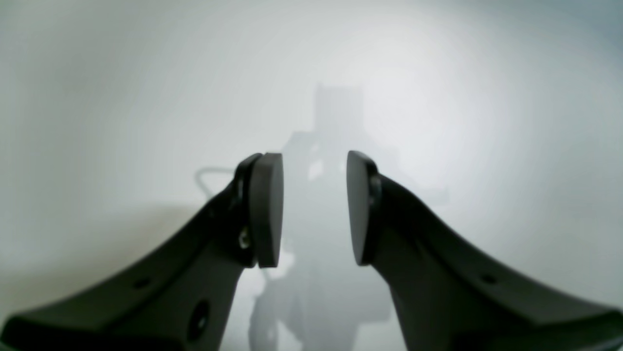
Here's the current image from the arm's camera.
Prompt: how far away is pixel [364, 221] from the camera in this shot
Use centimeters. Answer in JSON.
Response: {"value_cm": 8.7}

Prompt: What is the distance between the camera and pixel [531, 165] (centimeters)? Answer in JSON.
Response: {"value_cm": 23.3}

Prompt: what is distance of pixel [63, 26] to the camera
Use centimeters. Answer in JSON.
Response: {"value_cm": 18.6}

Prompt: how about pixel [402, 100], is it farther than 17 cm from the camera
Answer in JSON.
Response: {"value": true}

Prompt: Find the distance between pixel [402, 100] and pixel [315, 30]. Use centimeters. Answer in JSON.
Response: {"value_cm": 9.1}

Prompt: Estimate depth: pixel [465, 196]. Use centimeters. Answer in JSON.
Response: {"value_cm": 22.0}

